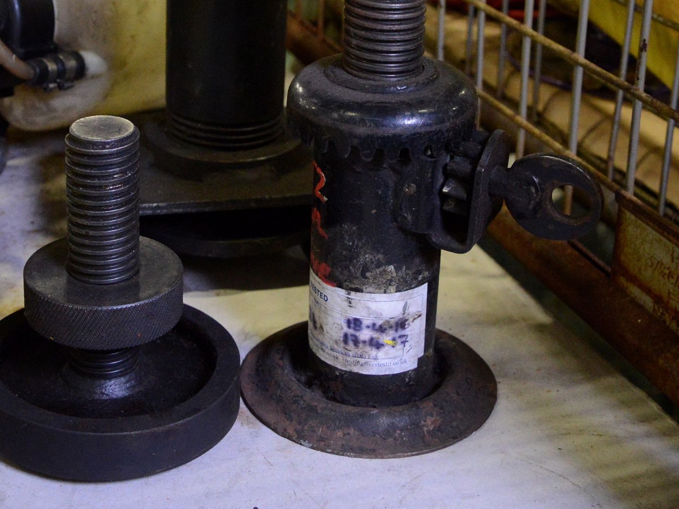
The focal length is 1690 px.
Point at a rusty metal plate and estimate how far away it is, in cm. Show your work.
Pixel: (363, 426)
Opposite edges: (241, 393), (492, 410)
Span in pixels = √((492 - 241)² + (410 - 393)²) = 252 px
True span ≈ 11.2 cm
Depth = focal length · true span / span in pixels = 1690 · 11.2 / 252 = 75.1 cm
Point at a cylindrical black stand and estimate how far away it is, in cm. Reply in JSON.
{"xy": [223, 15], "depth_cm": 85.2}
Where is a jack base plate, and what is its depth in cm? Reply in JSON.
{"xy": [107, 408], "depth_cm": 73.8}
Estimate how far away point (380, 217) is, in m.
0.725
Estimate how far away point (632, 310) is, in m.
0.787
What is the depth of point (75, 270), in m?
0.726
